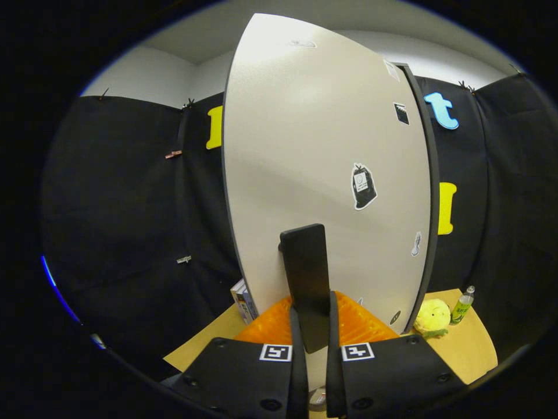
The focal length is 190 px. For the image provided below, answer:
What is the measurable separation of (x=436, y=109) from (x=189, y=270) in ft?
5.582

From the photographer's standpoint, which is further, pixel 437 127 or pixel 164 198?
pixel 164 198

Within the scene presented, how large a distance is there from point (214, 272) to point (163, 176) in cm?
67.8

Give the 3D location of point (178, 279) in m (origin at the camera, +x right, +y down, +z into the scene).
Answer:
(-0.602, 0.437, 0.925)

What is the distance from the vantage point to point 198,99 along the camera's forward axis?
0.990m

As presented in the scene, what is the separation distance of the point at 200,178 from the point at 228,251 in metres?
0.474

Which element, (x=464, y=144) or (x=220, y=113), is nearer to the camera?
(x=464, y=144)

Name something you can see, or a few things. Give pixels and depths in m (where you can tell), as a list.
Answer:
- wooden tabletop [463, 349]
- shoe cabinet door [313, 145]
- yellow plush toy [433, 317]: 0.368 m
- black upright handle [306, 262]
- small green bottle [462, 305]: 0.323 m
- small box [243, 299]: 0.607 m

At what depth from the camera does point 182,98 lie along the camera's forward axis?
3.299ft

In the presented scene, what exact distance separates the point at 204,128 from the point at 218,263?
2.843 feet

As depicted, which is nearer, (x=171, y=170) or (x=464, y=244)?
(x=464, y=244)

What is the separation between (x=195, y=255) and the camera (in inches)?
39.79

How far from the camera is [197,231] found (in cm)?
99.5

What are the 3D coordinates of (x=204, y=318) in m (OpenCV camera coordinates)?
(-0.531, 0.782, 0.976)

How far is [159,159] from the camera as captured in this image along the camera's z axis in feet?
2.927

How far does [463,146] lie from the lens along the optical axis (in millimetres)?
561

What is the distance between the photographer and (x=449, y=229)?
26.33 inches

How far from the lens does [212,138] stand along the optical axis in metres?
0.948
